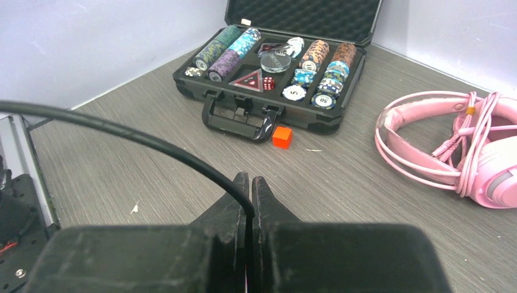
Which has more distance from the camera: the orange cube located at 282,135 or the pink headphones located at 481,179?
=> the orange cube
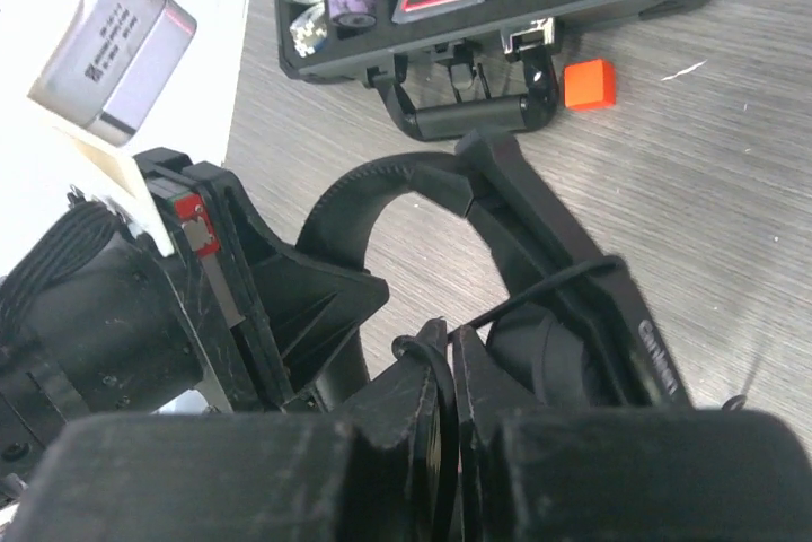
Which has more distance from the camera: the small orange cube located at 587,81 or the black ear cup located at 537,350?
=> the small orange cube
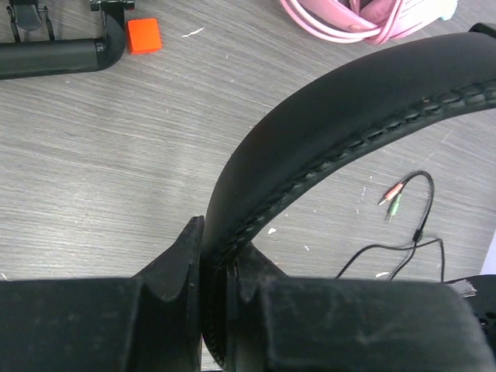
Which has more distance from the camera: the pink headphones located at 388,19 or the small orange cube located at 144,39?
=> the pink headphones
